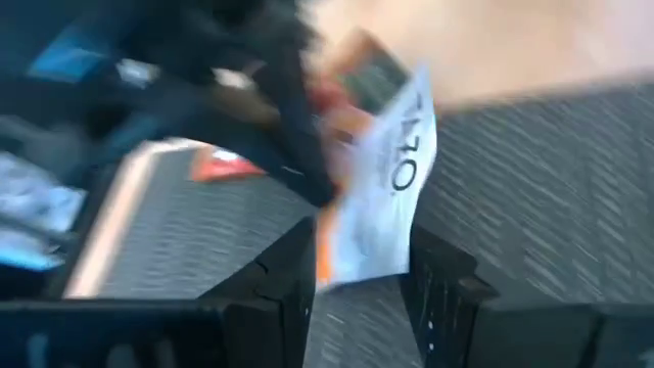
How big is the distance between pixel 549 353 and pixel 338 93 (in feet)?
0.499

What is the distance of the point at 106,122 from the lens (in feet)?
0.459

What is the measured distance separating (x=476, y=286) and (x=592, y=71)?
4.46 inches

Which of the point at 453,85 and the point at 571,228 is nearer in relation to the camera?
the point at 571,228

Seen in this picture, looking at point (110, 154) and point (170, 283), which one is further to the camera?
point (170, 283)

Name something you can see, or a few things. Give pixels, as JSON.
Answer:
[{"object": "white-and-orange tea sachet", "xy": [377, 194]}]

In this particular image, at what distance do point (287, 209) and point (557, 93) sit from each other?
130 mm

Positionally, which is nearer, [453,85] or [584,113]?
[584,113]

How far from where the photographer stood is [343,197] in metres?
0.152

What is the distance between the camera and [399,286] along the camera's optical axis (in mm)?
130

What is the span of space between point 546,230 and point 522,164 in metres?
0.027

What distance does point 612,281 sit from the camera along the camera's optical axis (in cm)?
9.8

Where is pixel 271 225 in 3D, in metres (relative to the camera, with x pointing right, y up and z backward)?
(-0.029, -0.022, -0.178)

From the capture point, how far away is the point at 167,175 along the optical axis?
25.5cm

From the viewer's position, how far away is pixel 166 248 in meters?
0.216

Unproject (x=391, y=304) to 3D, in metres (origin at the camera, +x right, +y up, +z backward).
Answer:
(0.026, -0.046, -0.128)

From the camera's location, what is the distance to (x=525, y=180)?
122 mm

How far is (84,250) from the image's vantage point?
273 mm
